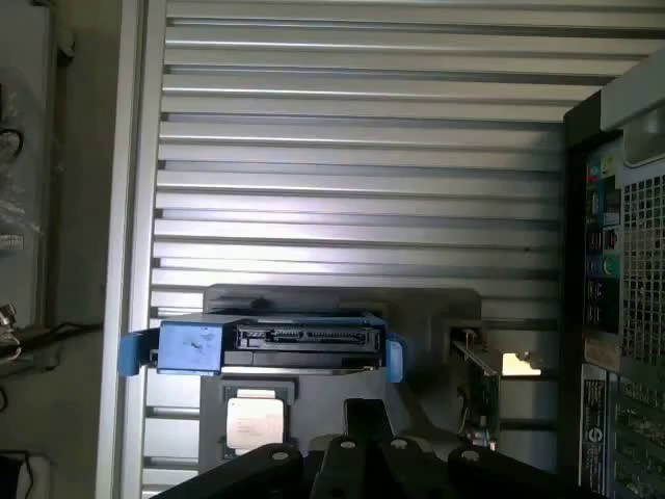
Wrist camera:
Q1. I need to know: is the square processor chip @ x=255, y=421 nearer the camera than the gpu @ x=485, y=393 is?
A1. No

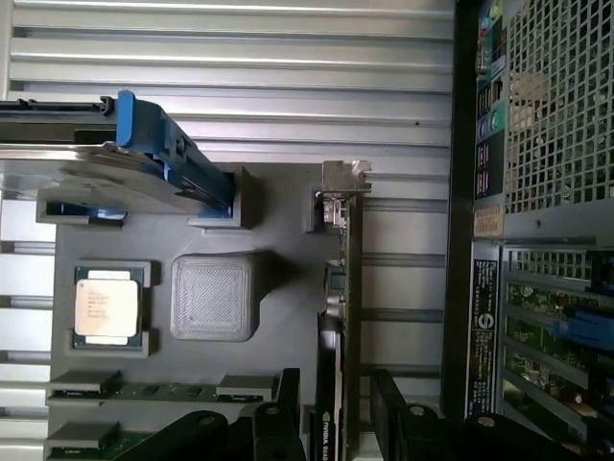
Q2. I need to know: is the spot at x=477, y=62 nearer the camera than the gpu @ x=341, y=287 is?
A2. No

